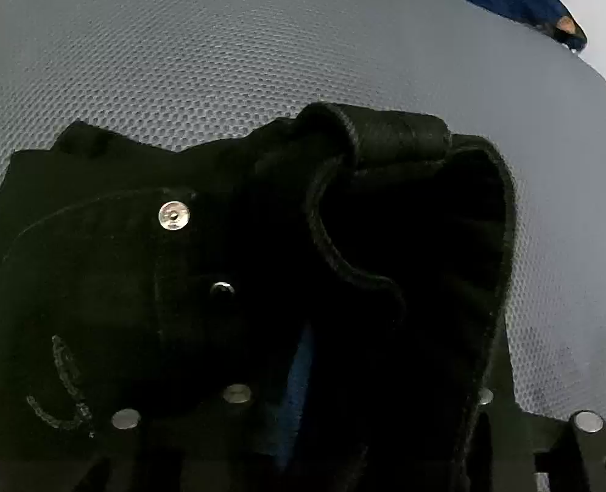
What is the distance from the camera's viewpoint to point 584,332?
0.261 m

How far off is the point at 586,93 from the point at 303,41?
1.526 feet

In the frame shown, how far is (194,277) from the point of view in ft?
0.399

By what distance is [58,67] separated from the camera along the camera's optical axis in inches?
7.56

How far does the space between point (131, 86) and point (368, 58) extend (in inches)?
7.23

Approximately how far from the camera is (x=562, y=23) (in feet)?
1.306

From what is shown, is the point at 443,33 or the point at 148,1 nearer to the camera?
the point at 148,1

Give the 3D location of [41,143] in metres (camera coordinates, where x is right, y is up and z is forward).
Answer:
(-0.158, 0.056, 0.178)

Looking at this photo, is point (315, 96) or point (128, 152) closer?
point (128, 152)

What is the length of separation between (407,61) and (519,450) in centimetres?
31.1

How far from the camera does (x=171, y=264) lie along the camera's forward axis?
0.122m

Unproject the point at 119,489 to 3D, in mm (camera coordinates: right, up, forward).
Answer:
(-35, -44, 52)

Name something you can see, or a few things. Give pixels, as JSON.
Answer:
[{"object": "grey mesh mattress", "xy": [234, 56]}]

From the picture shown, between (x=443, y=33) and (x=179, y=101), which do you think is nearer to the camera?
(x=179, y=101)

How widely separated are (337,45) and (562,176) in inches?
10.34

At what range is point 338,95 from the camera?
0.252m

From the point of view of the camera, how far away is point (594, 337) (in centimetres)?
26.4

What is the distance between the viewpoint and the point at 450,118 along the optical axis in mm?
284
